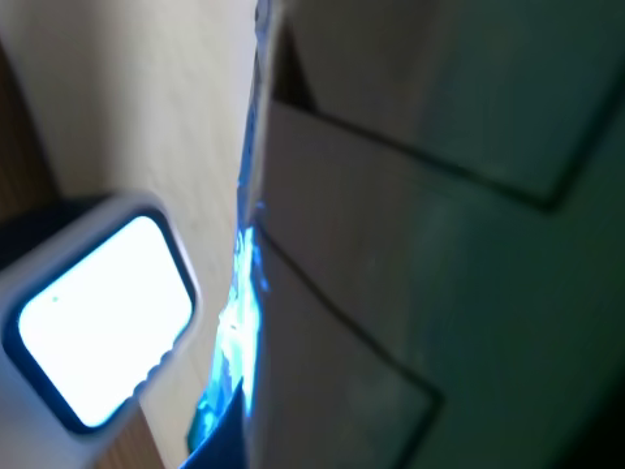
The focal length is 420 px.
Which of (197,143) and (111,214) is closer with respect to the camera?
(111,214)

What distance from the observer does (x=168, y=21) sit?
0.692 feet

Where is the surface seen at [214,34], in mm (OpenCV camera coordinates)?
(-50, -102, 212)

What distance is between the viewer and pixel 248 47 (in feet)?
0.702

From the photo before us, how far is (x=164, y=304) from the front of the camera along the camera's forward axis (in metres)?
0.202

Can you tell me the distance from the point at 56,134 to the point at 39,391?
156 millimetres

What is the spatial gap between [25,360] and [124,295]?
0.151 ft

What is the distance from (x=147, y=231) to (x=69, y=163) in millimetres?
97

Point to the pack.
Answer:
(462, 196)

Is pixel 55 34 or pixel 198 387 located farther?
pixel 198 387

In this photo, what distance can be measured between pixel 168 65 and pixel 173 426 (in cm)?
25.9

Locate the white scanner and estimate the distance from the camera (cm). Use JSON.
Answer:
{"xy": [104, 319], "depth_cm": 17.0}

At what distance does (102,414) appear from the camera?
0.171m

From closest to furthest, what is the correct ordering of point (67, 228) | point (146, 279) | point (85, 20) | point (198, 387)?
1. point (67, 228)
2. point (146, 279)
3. point (85, 20)
4. point (198, 387)

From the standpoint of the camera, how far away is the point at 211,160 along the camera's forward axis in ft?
0.779

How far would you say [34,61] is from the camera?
8.76 inches

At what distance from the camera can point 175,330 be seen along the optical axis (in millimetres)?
210

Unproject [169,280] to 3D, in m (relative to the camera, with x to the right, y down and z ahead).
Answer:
(-0.071, 0.023, 0.205)

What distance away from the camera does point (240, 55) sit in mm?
215
